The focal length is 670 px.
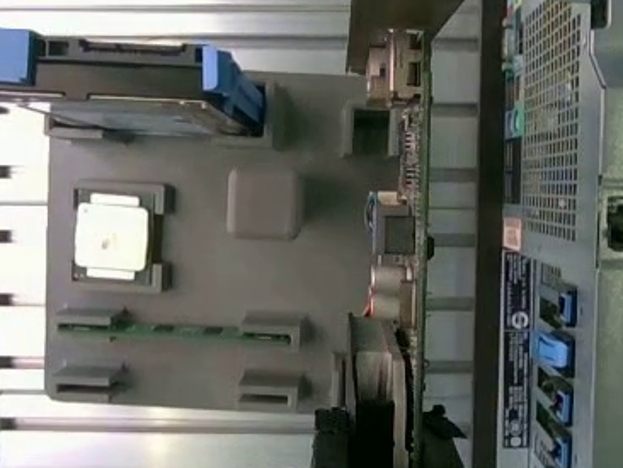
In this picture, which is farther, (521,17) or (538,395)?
(538,395)

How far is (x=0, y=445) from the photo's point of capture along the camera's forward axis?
0.437 metres

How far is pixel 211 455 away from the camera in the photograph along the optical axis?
427 mm

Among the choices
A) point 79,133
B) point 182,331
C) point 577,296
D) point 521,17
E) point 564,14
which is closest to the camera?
point 577,296

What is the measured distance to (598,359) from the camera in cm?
24.1

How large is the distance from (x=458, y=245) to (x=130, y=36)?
0.239 meters

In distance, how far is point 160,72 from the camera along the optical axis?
258 mm

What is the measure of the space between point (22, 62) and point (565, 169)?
8.65 inches

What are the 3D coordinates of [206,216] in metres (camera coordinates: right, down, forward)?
(-0.063, -0.010, 0.411)

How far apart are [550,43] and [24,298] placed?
1.126ft

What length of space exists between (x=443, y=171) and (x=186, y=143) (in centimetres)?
15.7

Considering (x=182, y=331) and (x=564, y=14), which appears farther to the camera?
(x=182, y=331)

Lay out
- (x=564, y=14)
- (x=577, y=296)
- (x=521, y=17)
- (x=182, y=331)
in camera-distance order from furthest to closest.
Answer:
(x=182, y=331) → (x=521, y=17) → (x=564, y=14) → (x=577, y=296)

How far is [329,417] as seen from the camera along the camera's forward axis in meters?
0.143

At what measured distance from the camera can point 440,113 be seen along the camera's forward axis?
0.406m

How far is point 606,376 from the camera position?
0.792 ft

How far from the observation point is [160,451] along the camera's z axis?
42.9 centimetres

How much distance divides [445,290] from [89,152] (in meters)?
0.232

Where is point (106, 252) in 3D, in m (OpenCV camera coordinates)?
(-0.120, 0.011, 0.400)

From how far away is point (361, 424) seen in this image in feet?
0.447

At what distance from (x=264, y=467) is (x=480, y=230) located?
20.0cm

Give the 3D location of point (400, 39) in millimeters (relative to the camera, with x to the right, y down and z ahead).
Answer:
(18, -40, 137)

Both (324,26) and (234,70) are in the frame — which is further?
(324,26)
